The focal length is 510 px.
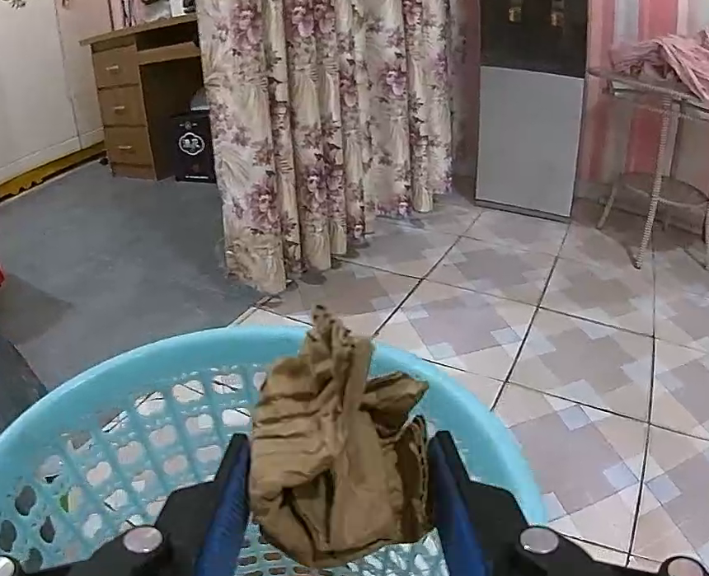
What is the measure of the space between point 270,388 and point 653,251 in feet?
5.45

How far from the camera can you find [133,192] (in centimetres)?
209.1

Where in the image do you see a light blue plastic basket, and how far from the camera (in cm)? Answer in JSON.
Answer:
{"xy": [24, 431], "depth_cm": 20.5}

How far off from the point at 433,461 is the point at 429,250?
1.38 metres

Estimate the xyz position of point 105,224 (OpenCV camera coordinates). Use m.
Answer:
(-0.967, -0.256, 1.802)

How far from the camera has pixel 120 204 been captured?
1987mm

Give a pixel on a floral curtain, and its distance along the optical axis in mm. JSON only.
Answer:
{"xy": [329, 85], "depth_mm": 1105}

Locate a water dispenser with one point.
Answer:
[535, 60]

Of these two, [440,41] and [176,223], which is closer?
[440,41]

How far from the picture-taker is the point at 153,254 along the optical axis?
153.4cm

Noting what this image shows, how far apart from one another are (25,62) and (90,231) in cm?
136.4

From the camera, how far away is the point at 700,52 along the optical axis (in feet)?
3.38

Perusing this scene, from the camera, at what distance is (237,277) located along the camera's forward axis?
1.21m

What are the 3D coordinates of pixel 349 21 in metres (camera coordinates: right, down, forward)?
(-0.006, -0.635, 1.094)

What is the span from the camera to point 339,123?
3.825 feet

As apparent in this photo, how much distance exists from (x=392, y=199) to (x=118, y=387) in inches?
50.23

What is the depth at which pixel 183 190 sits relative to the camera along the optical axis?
205.5 cm

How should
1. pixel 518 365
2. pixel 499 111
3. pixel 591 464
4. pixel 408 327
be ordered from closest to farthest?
pixel 591 464, pixel 518 365, pixel 408 327, pixel 499 111

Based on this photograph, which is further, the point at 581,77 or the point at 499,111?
the point at 499,111

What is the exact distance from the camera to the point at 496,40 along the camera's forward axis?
147.3cm

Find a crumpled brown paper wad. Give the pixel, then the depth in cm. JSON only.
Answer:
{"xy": [337, 456], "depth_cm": 9.7}
